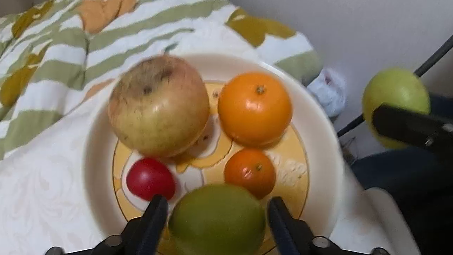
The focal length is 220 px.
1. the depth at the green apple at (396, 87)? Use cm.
About 9.1 cm from the camera.
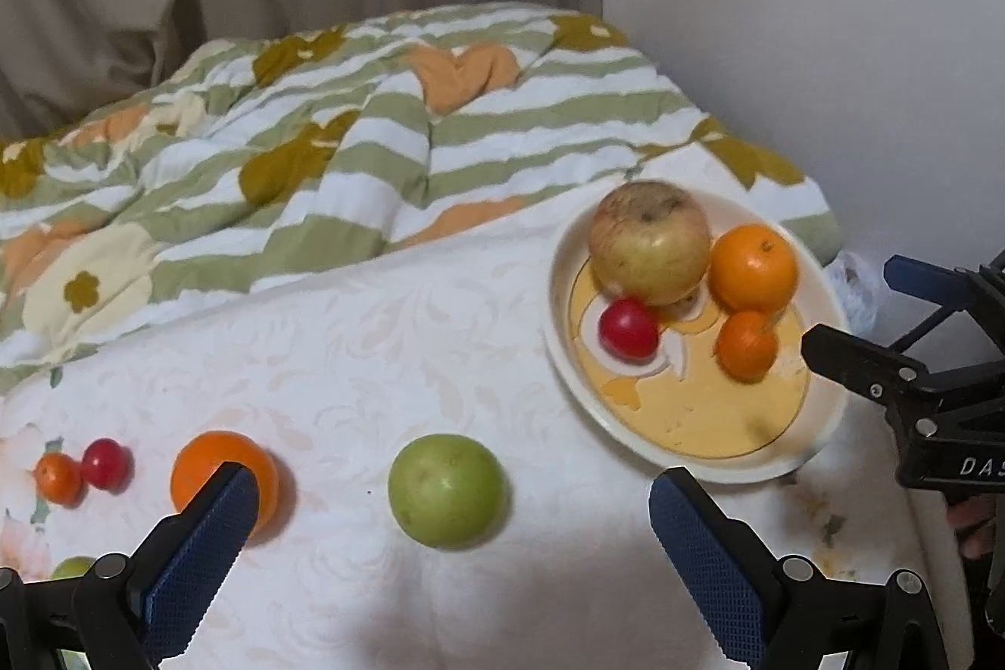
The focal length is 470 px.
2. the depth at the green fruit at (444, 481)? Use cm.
About 18.1 cm from the camera.
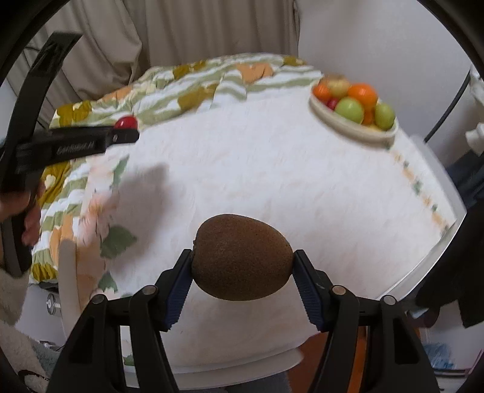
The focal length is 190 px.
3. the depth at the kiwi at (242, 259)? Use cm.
About 9.3 cm from the camera.
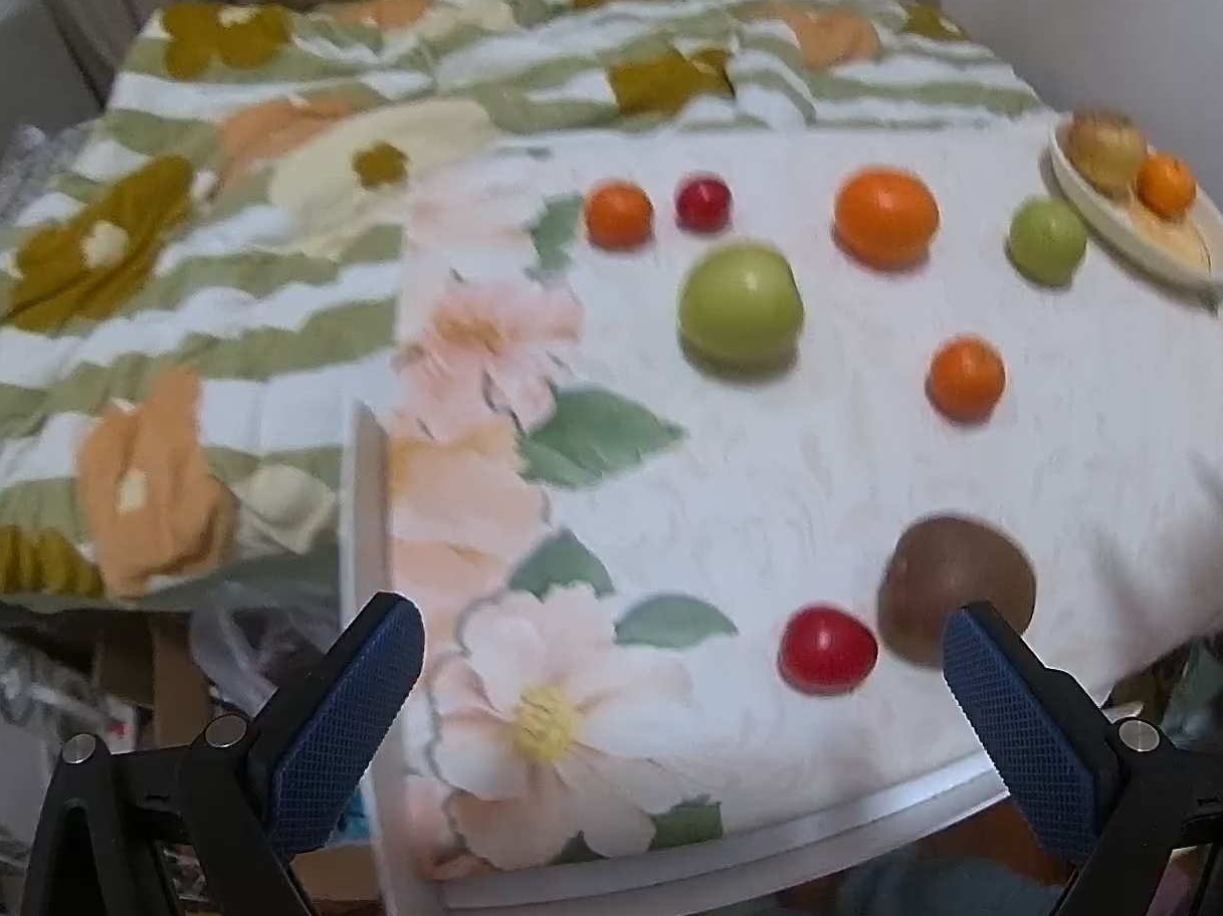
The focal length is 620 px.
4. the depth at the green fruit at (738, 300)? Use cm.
About 24.9 cm from the camera.
